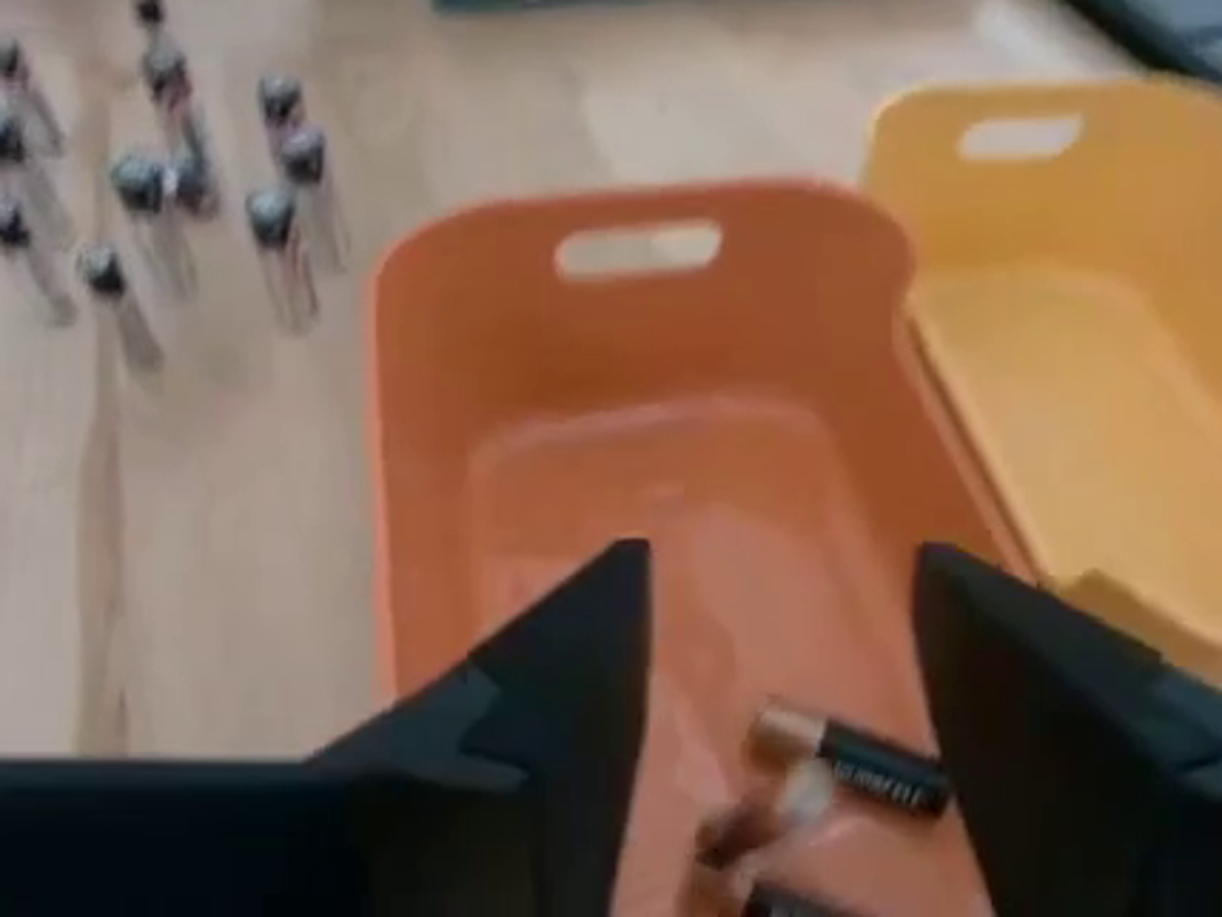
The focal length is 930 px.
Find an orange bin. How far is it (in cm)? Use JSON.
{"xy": [673, 400], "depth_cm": 29.8}
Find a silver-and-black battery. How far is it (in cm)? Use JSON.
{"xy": [269, 203], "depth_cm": 27.4}
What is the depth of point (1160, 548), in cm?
28.5
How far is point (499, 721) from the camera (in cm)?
6.3
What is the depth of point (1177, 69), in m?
0.47
